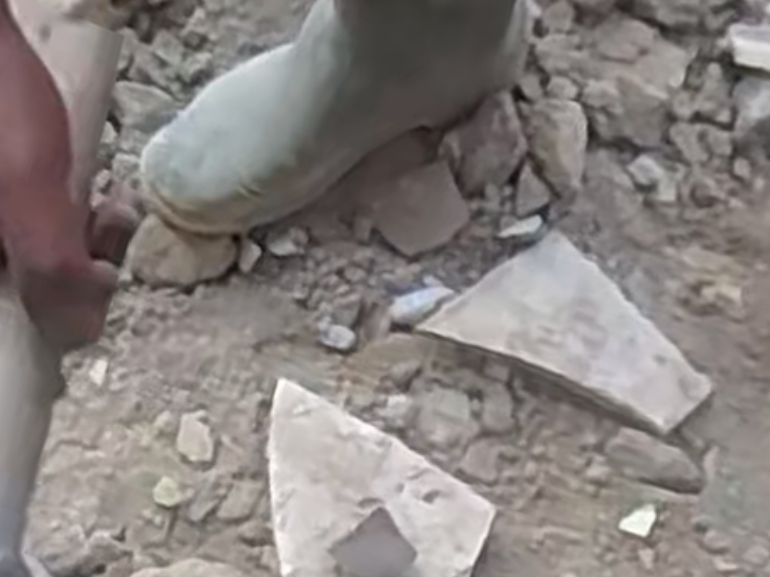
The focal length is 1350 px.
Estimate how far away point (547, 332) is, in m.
0.82
